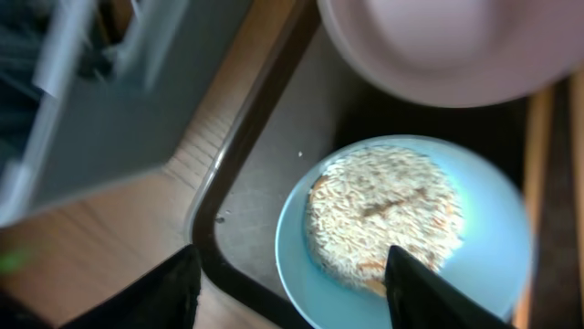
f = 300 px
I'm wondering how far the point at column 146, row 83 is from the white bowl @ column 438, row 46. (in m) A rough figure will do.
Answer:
Close to 0.15 metres.
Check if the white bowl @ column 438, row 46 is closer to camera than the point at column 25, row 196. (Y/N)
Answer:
N
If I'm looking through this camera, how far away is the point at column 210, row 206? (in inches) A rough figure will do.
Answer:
The camera is 8 inches from the point at column 210, row 206.
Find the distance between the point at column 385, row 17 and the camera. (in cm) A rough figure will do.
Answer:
Looks like 16 centimetres.
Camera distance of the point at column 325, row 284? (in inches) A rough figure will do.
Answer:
8 inches, roughly.
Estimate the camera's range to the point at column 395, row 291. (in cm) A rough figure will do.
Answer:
8 centimetres, roughly.
